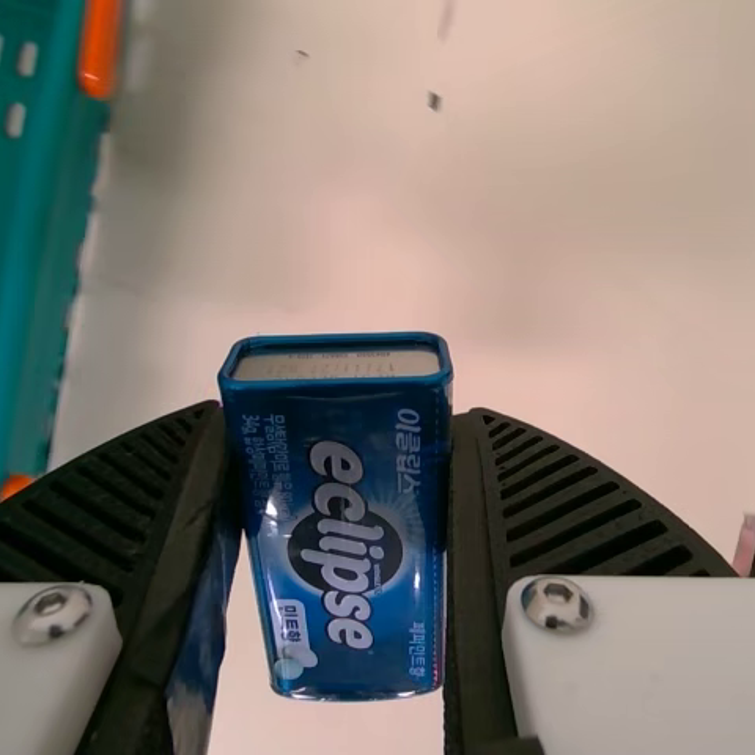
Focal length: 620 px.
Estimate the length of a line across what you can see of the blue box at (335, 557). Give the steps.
Real size ≈ 7.7 cm
Endpoints: (335, 335), (335, 699)
Apparent size = 699 - 335 = 364 px
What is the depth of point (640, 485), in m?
0.284
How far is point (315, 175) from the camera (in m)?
0.258
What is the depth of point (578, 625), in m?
0.065
